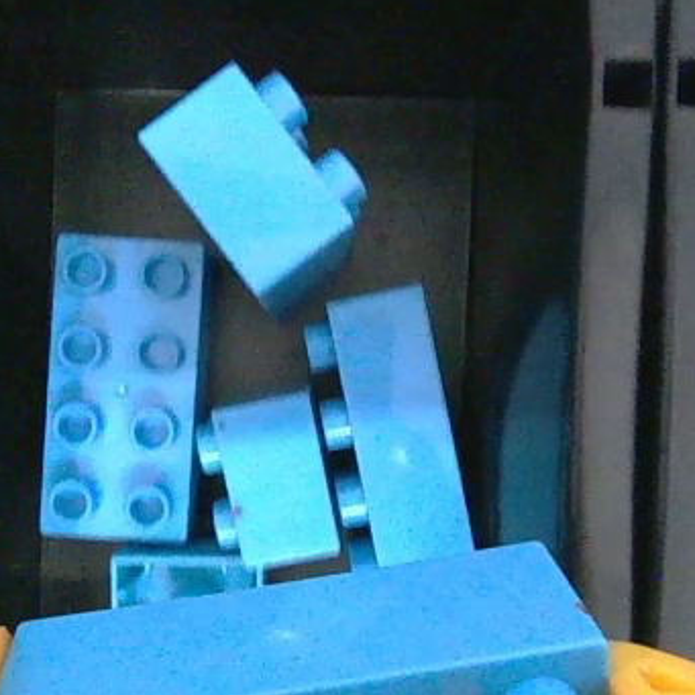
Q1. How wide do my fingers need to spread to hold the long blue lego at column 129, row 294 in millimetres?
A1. about 32 millimetres

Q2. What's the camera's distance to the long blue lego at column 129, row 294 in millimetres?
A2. about 169 millimetres

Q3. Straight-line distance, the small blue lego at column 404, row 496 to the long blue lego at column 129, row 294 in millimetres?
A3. about 71 millimetres

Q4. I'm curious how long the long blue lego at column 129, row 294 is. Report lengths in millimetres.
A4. about 63 millimetres

